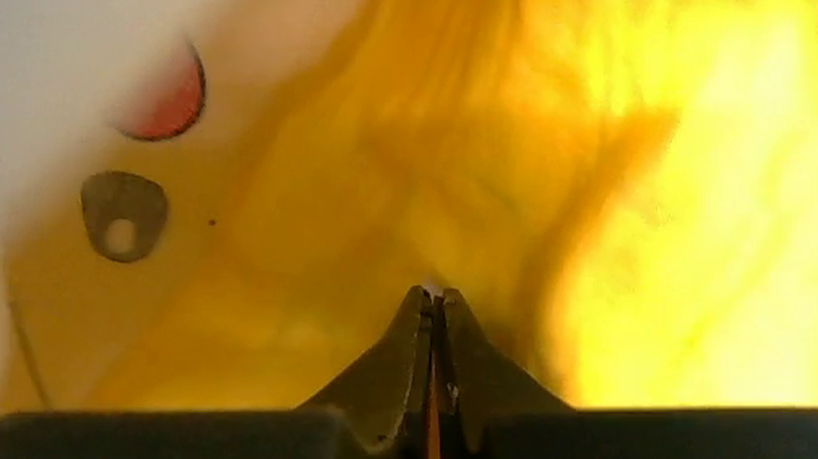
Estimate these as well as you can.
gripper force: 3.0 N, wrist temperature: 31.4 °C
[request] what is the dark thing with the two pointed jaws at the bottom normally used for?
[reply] it's used for gripping and picking things up.
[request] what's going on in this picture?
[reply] a dark gripper with its pointed jaws together is up against bright, glowing yellow material, with a red rounded shape and a grey rounded shape off to the left.
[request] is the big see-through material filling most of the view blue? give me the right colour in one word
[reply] yellow
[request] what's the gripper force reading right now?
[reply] 3.0 newtons
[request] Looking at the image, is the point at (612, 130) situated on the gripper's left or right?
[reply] right
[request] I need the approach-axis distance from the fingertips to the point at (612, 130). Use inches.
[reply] about 0.8 inches
